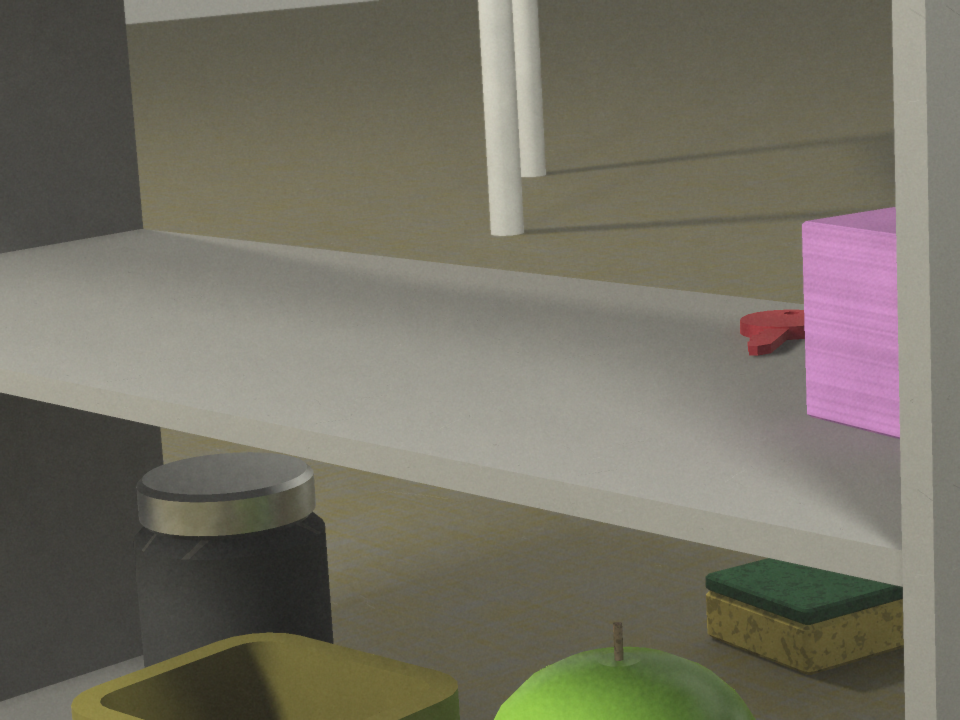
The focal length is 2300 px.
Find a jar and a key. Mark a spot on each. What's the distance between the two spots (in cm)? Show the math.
Jar: at (229, 552), depth: about 72.0 cm
Key: at (771, 329), depth: about 59.1 cm
Gap in the image plane: about 16.8 cm
Depth gap = 72.0 - 59.1 = 12.9 cm
Total distance = sqrt(gap in the image plane^2 + depth gap^2) = sqrt(16.8^2 + 12.9^2) = 21.2 cm
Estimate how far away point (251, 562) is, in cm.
72.1
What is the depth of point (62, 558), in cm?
85.0
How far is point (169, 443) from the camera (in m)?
1.251
